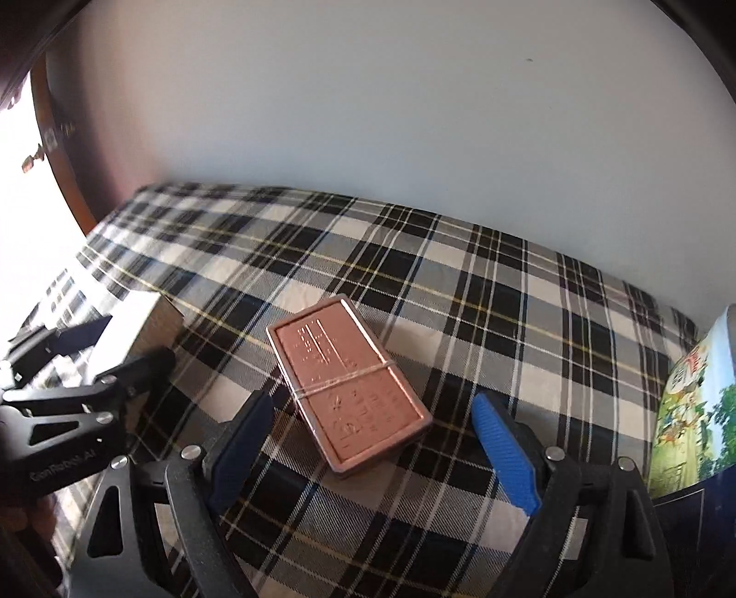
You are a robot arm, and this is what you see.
What's the distance to the black-and-white checked cloth at pixel (x=474, y=308) from the camera position in meters? No need to be exact. Reply in plain English. The image puts the black-and-white checked cloth at pixel (x=474, y=308) at a depth of 0.14 m.
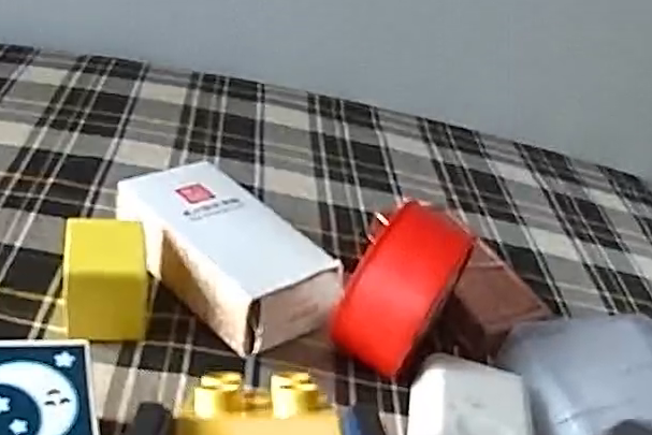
What's the distance to the red tape roll at pixel (x=408, y=269) from the camera position in meters? No need to be exact. Reply in plain English. The image puts the red tape roll at pixel (x=408, y=269) at a depth of 0.19 m.
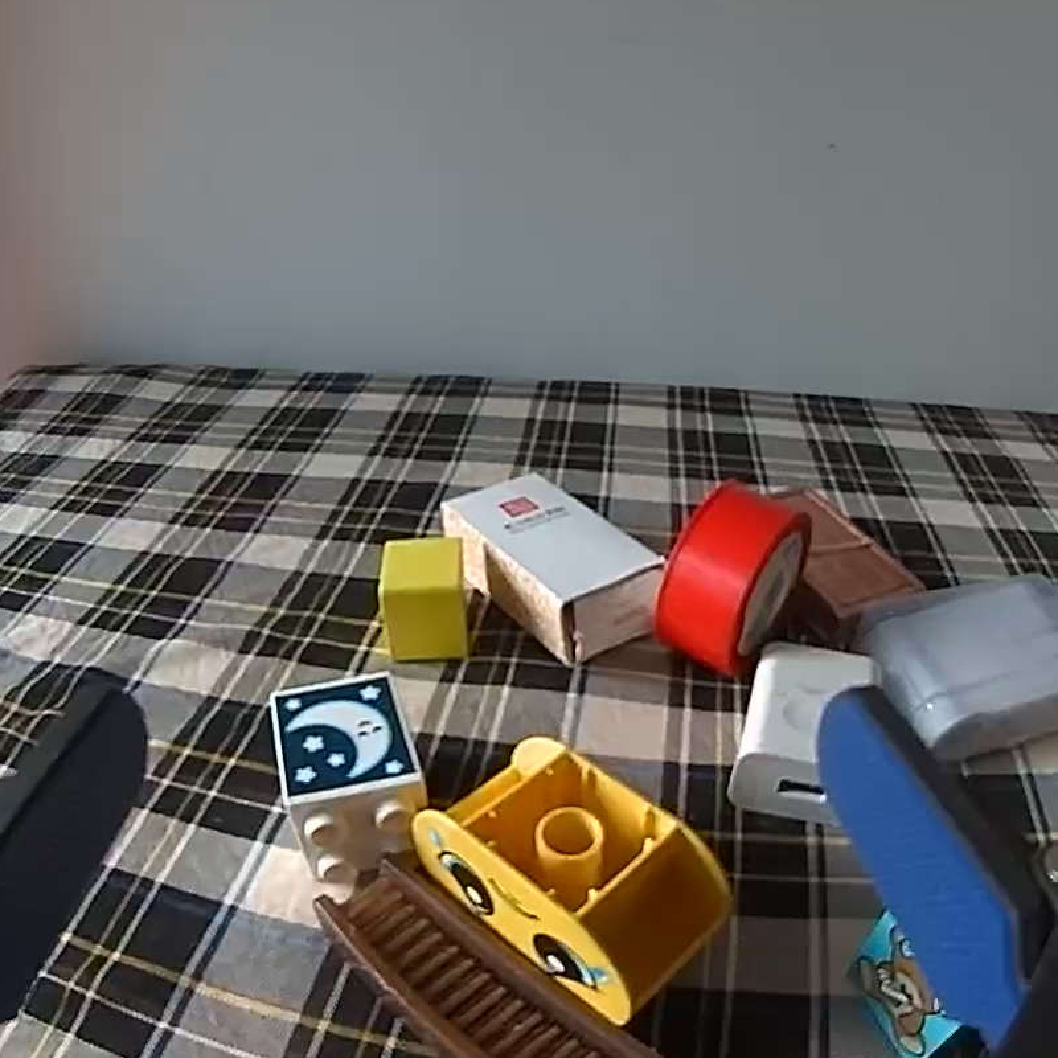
What's the distance to the yellow block at pixel (x=418, y=577) from the camera position in meters? No need to be exact. Reply in plain English. The image puts the yellow block at pixel (x=418, y=577) at a depth of 0.24 m.
